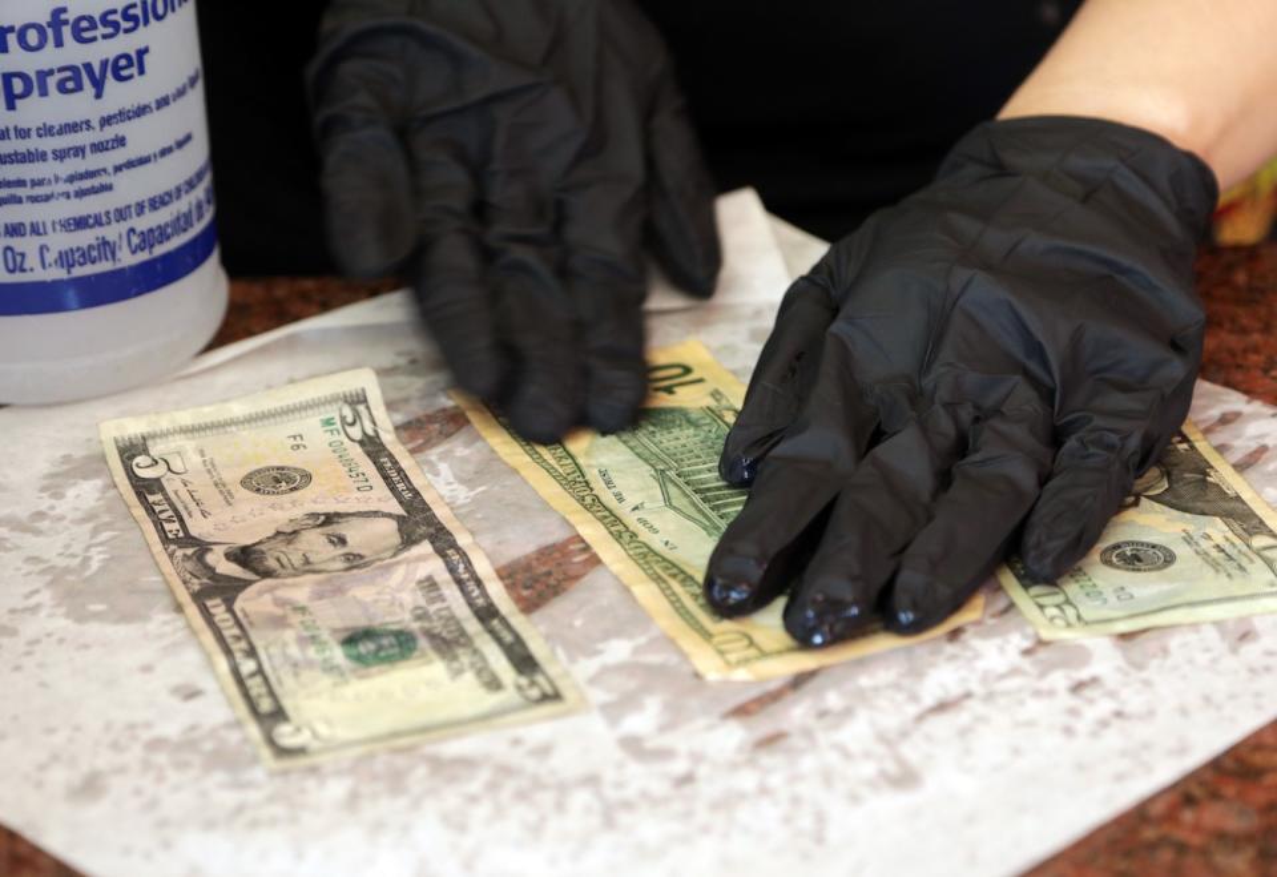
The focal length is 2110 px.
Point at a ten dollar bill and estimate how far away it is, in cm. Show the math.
Pixel: (672, 517)
Opposite edges: (460, 397), (812, 668)
Size in the image = √((812 − 460)² + (668 − 397)²) = 444 px
Physical size ≈ 9.9 cm
Depth = focal length × physical size / size in the image = 2110 × 9.9 / 444 = 47.0 cm
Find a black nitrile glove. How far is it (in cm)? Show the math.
Pixel: (969, 381)
Opposite edges: (745, 612), (1176, 149)
Size in the image = √((1176 − 745)² + (612 − 149)²) = 633 px
Physical size ≈ 14.1 cm
Depth = focal length × physical size / size in the image = 2110 × 14.1 / 633 = 47.0 cm
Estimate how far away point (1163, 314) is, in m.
0.483
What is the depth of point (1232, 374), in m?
0.522
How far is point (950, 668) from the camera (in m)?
0.421
